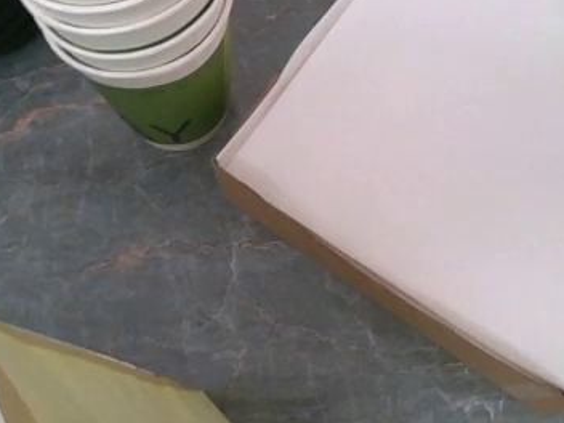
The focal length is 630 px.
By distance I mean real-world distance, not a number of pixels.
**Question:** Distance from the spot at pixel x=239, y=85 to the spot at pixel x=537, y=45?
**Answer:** 167 mm

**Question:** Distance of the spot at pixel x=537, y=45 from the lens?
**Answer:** 339 mm

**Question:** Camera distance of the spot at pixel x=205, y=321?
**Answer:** 344 mm

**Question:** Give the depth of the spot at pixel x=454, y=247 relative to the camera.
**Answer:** 306 mm

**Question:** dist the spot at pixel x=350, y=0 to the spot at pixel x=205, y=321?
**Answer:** 193 mm

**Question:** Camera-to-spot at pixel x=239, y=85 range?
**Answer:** 387 mm

